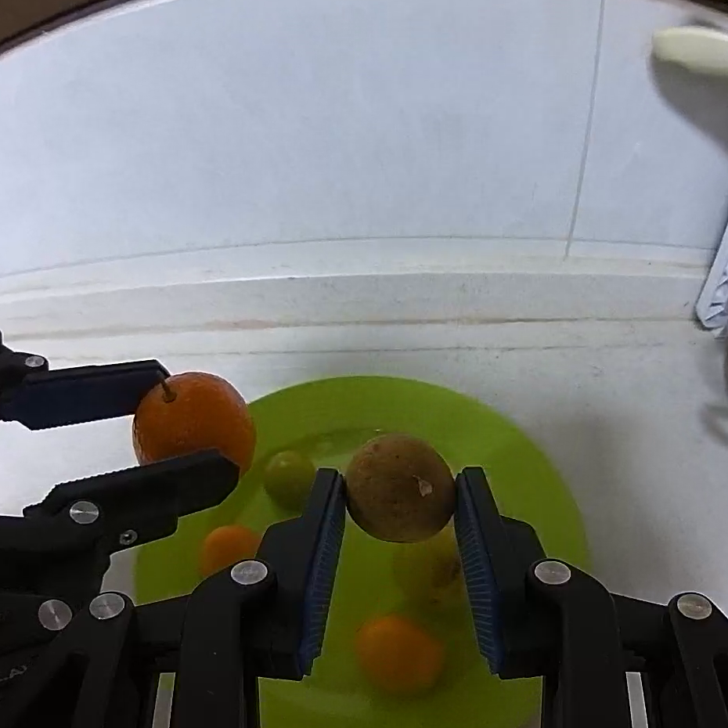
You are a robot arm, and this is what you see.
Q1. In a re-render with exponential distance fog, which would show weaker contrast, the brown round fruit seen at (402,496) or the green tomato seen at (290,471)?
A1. the green tomato

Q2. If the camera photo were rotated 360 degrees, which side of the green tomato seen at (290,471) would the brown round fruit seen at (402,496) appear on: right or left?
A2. right

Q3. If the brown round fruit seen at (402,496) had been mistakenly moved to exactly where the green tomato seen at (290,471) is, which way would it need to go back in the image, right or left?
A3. right

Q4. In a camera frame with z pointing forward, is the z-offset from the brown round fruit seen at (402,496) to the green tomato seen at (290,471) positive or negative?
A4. positive

